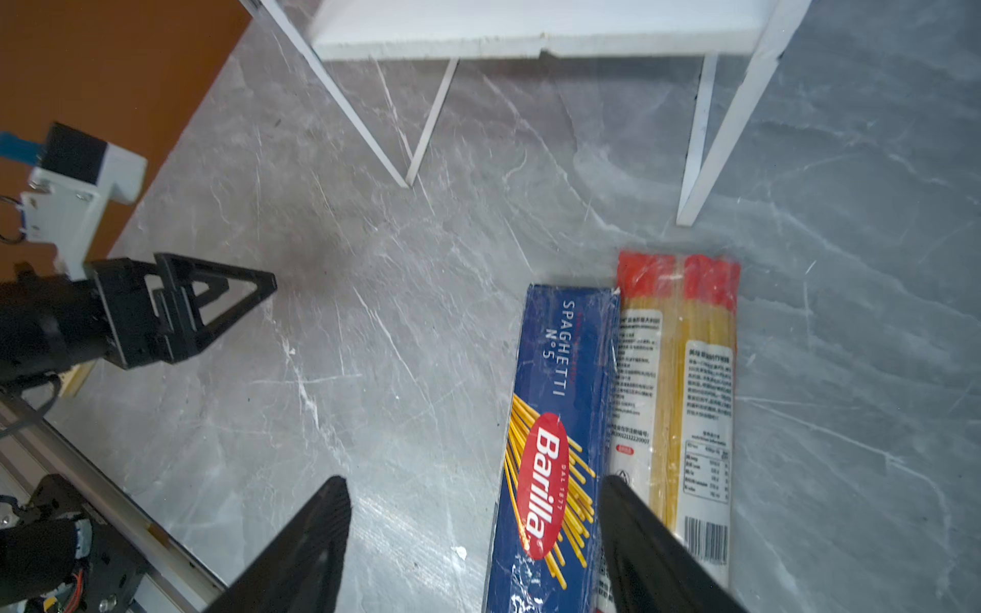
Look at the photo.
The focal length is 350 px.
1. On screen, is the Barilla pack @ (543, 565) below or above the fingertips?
below
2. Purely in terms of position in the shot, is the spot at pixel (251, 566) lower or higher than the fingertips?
lower
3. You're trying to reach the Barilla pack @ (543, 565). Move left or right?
right
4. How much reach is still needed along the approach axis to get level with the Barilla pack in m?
0.060
